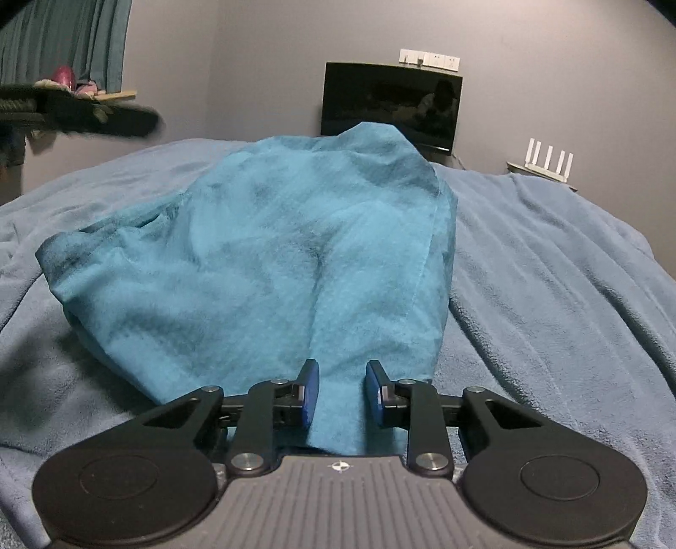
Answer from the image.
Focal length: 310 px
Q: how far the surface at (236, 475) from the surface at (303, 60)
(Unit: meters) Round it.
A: 2.20
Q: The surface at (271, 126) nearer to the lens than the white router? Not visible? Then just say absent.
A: No.
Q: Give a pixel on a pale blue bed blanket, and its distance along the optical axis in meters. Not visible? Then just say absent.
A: (549, 295), 0.27 m
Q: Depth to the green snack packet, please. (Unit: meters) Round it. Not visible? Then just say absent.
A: absent
